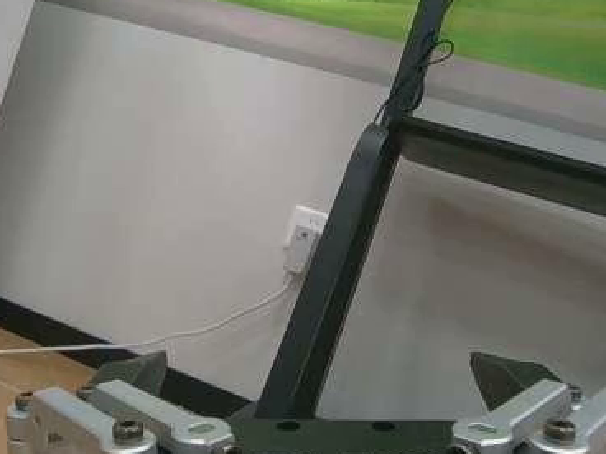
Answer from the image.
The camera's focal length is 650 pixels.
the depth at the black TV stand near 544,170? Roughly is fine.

Approximately 83 cm.

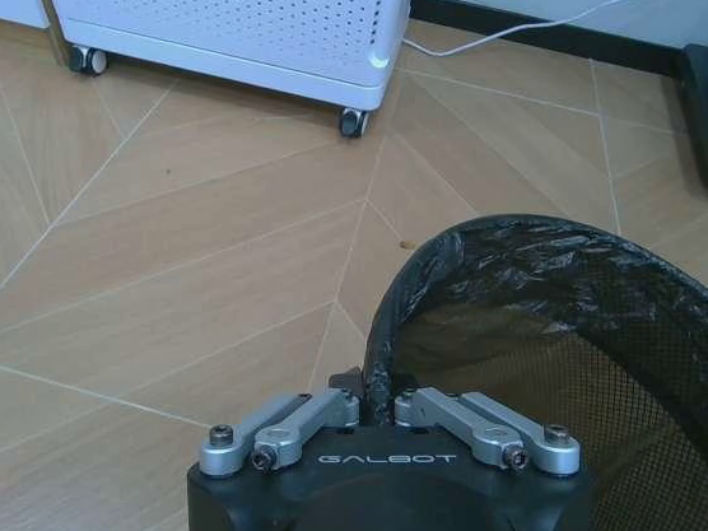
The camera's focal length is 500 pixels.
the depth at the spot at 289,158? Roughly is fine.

Approximately 81 cm.

